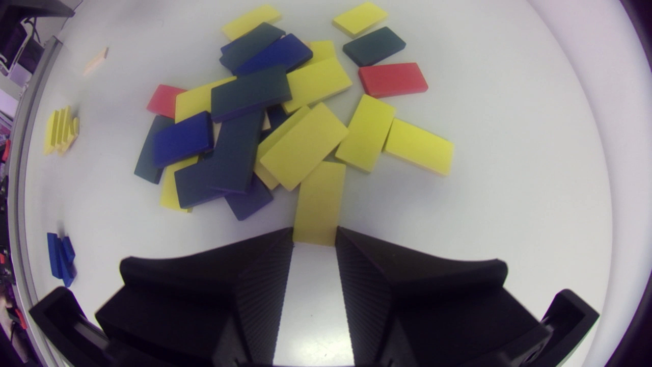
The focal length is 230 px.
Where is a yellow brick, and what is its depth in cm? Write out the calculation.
Pixel: (316, 135)
Opposite edges: (274, 176), (336, 116)
Size in the image = √((336 - 274)² + (176 - 116)²) = 86 px
Actual size ≈ 4.2 cm
Depth = focal length · actual size / size in the image = 230 · 4.2 / 86 = 11.2 cm
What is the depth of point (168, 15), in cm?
15.3
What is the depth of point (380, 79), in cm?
12.8
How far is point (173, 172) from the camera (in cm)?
11.6
